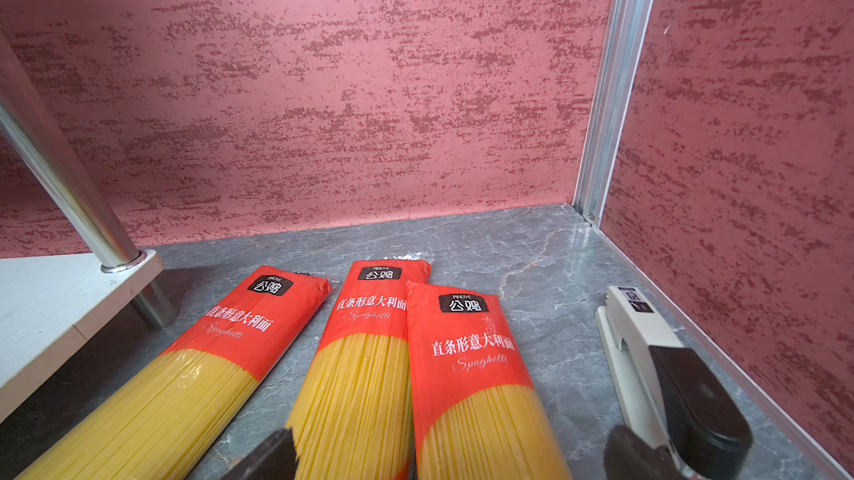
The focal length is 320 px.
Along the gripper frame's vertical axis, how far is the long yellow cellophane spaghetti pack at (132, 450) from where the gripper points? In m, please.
0.091 down
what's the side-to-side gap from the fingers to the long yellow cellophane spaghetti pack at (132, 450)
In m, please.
0.185 left
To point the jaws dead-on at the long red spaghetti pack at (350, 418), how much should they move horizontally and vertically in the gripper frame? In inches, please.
2.2 left, then 3.2 down
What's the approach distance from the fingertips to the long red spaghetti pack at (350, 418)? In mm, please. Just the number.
76
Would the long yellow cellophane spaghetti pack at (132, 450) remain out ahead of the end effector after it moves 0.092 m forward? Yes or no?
no
